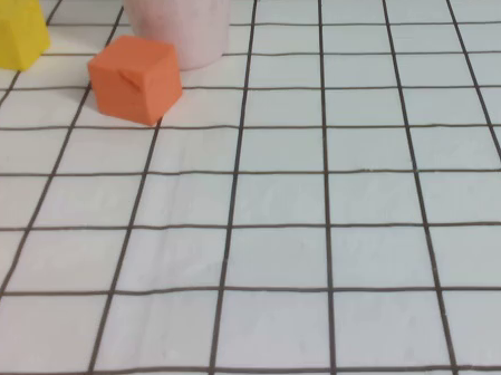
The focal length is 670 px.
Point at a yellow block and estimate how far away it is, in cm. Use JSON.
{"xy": [8, 36], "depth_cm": 39.6}
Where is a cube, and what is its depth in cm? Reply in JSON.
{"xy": [135, 77], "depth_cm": 35.6}
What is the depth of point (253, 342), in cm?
26.5
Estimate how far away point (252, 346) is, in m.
0.264
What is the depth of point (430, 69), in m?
0.415
